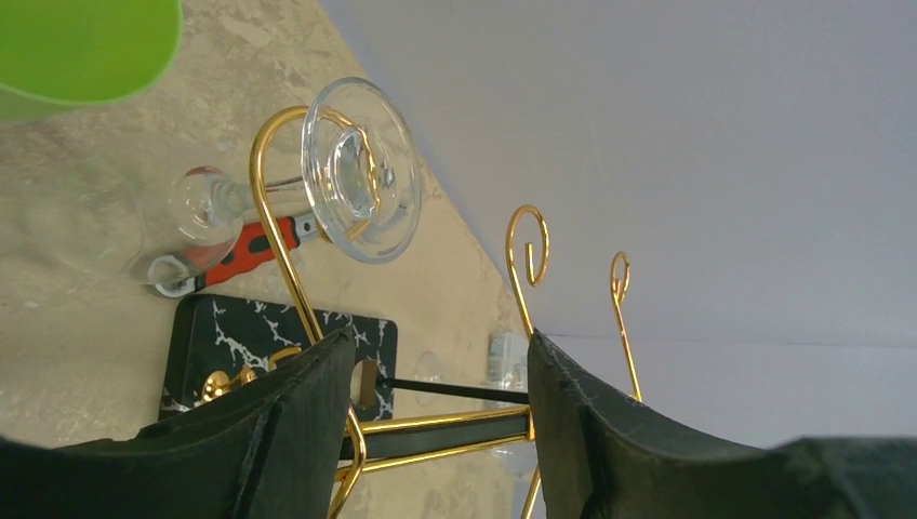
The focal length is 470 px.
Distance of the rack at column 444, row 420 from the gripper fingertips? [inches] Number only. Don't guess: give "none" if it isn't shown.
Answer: 3.3
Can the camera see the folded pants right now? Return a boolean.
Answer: false
